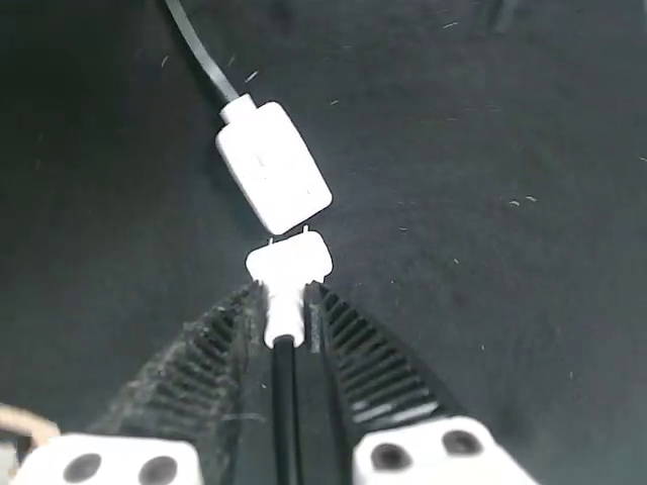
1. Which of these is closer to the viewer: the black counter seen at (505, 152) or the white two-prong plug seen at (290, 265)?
The white two-prong plug
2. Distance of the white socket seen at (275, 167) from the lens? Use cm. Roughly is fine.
19 cm
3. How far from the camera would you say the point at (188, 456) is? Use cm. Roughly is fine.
7 cm
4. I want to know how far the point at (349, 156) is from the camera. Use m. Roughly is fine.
0.22 m
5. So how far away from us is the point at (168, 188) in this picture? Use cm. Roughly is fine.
20 cm
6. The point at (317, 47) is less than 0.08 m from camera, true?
No
